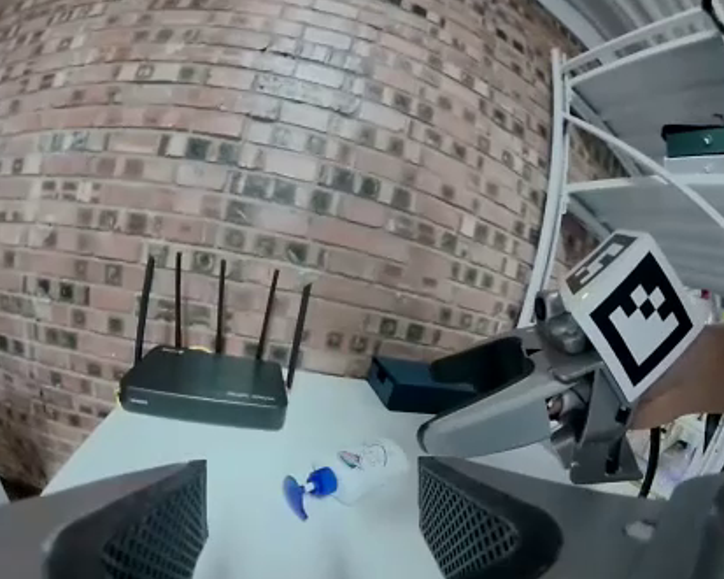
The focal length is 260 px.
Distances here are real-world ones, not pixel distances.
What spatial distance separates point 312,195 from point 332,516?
571 mm

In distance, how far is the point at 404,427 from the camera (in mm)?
461

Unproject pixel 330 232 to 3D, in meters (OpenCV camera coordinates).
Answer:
(-0.068, -0.127, 0.585)

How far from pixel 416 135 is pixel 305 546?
2.581 feet

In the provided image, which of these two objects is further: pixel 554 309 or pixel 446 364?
pixel 446 364

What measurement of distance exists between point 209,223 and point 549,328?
0.580 metres

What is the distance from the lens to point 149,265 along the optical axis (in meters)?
0.357

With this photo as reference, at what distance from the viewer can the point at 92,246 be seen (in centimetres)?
41.1

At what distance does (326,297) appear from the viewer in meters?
0.597

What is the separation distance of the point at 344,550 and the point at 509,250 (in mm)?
809

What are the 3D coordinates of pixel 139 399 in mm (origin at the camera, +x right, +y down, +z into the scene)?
(-295, 139, 257)

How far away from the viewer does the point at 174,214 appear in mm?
473

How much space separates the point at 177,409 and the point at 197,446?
0.209 feet

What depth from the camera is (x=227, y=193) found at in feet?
1.662

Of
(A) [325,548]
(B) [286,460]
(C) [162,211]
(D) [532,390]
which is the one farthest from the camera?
(C) [162,211]

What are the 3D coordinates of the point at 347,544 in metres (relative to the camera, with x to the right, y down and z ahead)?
(-0.004, 0.245, 0.186)

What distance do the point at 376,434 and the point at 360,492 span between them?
0.541ft

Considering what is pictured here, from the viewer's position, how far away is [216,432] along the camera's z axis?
0.288 metres

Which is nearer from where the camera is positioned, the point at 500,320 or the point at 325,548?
the point at 325,548

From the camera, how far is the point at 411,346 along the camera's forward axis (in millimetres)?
680

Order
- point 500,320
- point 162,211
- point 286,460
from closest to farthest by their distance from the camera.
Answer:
point 286,460 < point 162,211 < point 500,320

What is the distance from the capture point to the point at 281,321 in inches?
22.39

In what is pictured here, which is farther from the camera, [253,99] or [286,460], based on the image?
[253,99]
